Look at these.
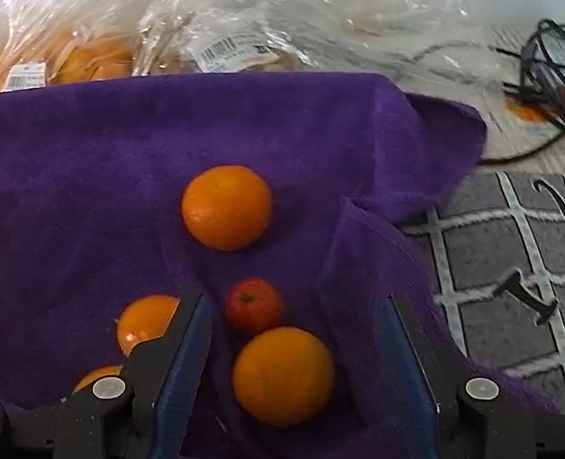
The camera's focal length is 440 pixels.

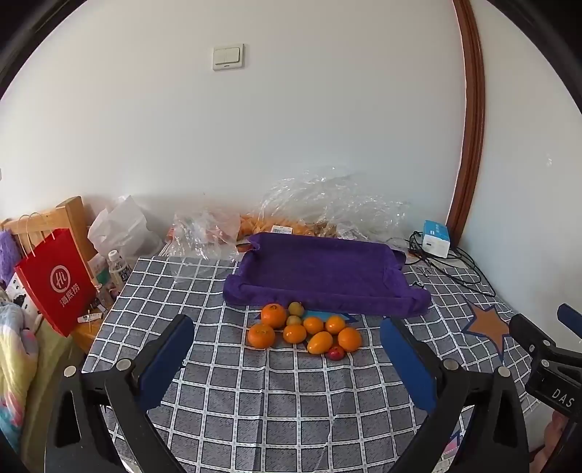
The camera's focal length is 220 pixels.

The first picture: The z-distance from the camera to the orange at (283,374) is 13.6 centimeters.
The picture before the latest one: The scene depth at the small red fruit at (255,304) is 16.4 centimeters.
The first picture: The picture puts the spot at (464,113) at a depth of 21.9 centimeters.
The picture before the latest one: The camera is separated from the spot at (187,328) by 9.9 centimeters.
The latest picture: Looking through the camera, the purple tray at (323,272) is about 48.2 centimeters away.
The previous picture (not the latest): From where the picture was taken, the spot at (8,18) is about 30.4 centimeters away.
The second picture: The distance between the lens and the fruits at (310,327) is 34.1 centimeters.
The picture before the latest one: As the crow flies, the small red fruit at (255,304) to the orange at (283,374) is 3.5 centimeters.
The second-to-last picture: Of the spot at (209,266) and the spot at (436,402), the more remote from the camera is the spot at (209,266).
